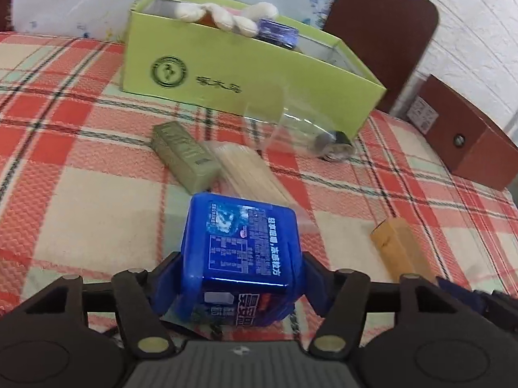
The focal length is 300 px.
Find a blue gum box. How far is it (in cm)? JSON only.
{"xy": [241, 247], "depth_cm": 12.8}
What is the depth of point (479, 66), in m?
0.478
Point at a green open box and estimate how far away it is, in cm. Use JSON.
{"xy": [237, 70], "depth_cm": 27.4}
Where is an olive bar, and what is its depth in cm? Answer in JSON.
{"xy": [185, 156], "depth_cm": 21.0}
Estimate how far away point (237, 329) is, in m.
0.153
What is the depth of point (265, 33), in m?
0.250
